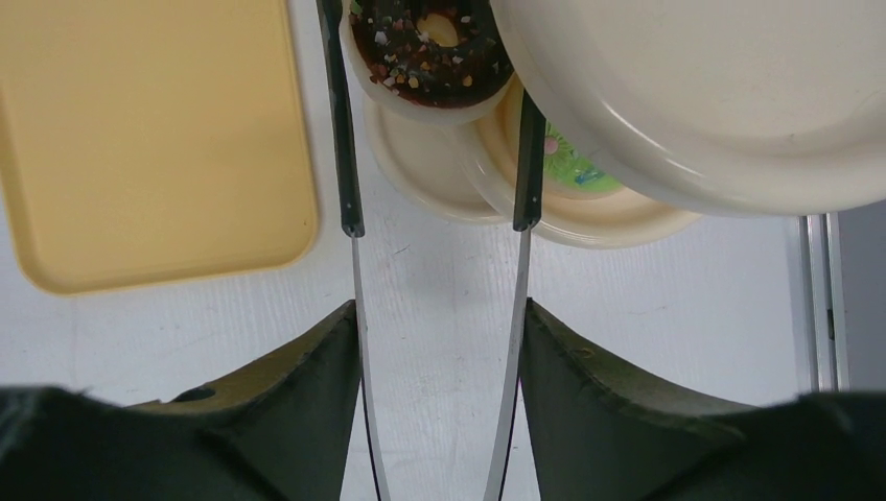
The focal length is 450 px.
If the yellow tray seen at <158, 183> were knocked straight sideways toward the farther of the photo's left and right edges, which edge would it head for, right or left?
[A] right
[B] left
[A] right
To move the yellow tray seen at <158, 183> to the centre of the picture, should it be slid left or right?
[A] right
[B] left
[A] right
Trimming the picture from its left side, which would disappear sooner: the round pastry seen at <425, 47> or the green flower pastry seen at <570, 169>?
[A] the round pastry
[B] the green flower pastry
[A] the round pastry
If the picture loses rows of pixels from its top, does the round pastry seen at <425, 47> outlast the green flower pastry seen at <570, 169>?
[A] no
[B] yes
[A] no
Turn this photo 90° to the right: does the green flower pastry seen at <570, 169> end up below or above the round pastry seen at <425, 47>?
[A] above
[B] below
[B] below
